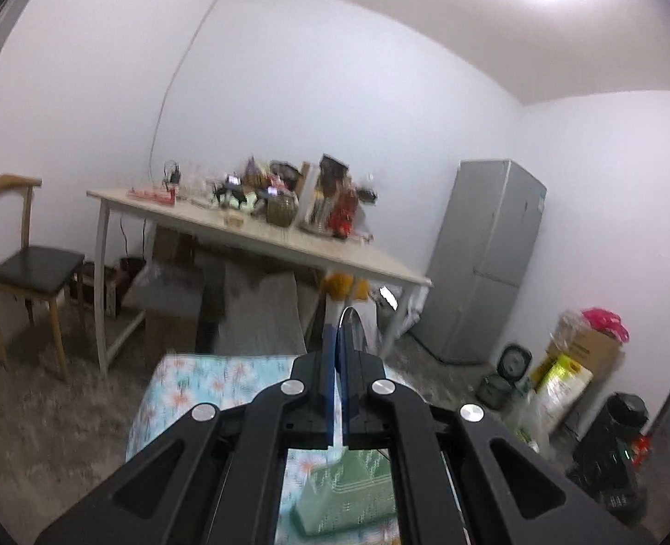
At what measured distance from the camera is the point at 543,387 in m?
1.27

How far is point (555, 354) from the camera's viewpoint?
53.90 inches

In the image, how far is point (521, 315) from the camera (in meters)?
2.04

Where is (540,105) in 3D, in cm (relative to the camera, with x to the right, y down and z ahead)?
(218.0, -175.1, 201.9)

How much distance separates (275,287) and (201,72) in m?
1.78

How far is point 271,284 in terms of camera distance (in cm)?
140.3

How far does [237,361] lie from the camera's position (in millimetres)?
541

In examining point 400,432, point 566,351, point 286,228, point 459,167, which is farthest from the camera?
point 459,167

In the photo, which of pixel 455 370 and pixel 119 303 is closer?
pixel 119 303

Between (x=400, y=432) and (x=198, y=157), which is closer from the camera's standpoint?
(x=400, y=432)

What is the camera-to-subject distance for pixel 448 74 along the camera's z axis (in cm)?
202.6

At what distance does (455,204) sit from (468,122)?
858 millimetres

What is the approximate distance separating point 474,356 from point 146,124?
3.15 m

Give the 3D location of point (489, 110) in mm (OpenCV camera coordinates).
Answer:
(1563, -1622, 2206)

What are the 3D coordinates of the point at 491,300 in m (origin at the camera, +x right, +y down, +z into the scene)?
(1.227, 0.229, 1.974)

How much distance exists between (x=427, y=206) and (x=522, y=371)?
1.55 m

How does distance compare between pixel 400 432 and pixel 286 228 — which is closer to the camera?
pixel 400 432

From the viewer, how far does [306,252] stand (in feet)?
2.78

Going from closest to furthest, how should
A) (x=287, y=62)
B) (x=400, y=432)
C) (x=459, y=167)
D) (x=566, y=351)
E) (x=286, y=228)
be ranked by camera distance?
(x=400, y=432) < (x=286, y=228) < (x=566, y=351) < (x=287, y=62) < (x=459, y=167)

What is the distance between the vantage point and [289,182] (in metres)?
1.83

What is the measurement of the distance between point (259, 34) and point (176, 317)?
7.089 feet

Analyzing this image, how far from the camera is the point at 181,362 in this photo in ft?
1.56

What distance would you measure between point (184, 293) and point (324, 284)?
1.08 metres
